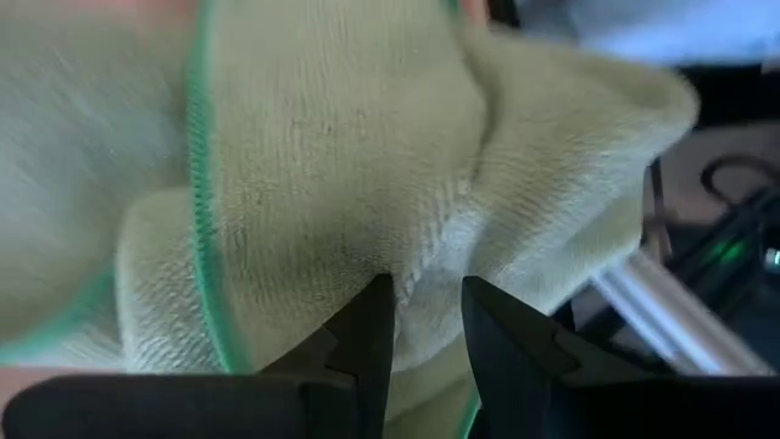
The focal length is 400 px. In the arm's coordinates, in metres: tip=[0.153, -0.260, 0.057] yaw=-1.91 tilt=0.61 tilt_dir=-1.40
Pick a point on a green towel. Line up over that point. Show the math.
Green towel: pixel (421, 261)
Where the gripper would land: (429, 292)
Gap right in the image ≈ -0.008 m
Gap up in the image ≈ 0.010 m
Image right, in the arm's axes = (cos(yaw), sin(yaw)) = (cos(-1.91), sin(-1.91)) = (-0.333, -0.943)
Image up, in the arm's axes = (-sin(yaw), cos(yaw)) = (0.943, -0.333)
Move = gap right × image right + gap up × image up = -0.008 × (-0.333, -0.943) + 0.010 × (0.943, -0.333) = (0.012, 0.004) m
Target = tip + move = (0.153, -0.260) + (0.012, 0.004) = (0.165, -0.256) m
Length of the move = √(0.012² + 0.004²) = 0.013 m
Lined up before moving (within 0.02 m)? 0.013 < 0.02, so yes
